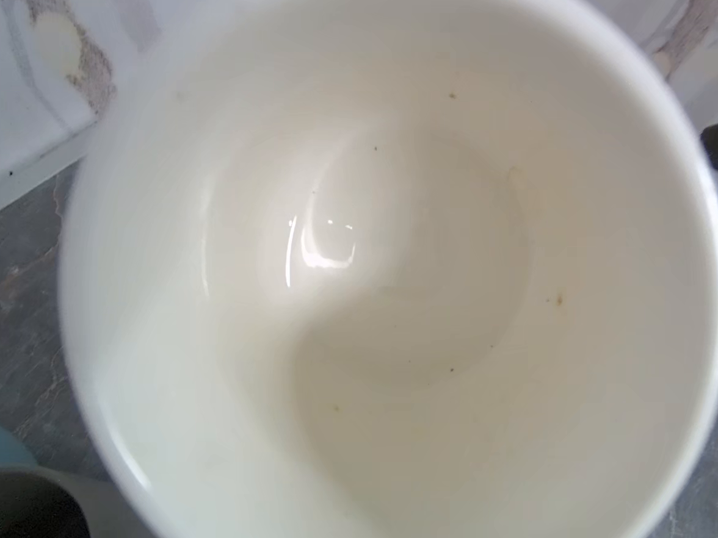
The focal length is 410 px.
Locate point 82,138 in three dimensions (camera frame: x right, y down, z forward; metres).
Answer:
(-0.254, -0.111, 0.422)

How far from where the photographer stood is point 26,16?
363 mm

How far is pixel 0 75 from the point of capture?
36.7cm

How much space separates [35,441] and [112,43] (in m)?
0.33

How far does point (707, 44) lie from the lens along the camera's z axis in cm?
41.8

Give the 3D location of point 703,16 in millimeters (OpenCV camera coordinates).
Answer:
(363, -248, 407)

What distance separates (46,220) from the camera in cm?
36.1

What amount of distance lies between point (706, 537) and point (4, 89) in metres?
0.65

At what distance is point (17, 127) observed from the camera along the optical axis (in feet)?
1.29

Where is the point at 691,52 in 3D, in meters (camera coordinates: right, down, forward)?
(0.371, -0.225, 0.430)

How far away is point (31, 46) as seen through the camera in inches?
14.73

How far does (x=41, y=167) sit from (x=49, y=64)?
0.08 meters

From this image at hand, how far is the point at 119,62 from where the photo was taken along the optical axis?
1.424 feet

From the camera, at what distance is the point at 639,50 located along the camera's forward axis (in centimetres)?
46.2

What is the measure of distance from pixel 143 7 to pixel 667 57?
1.822 feet

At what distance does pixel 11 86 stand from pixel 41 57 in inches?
1.26

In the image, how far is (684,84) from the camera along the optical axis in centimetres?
45.3

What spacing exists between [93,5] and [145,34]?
5.0 cm
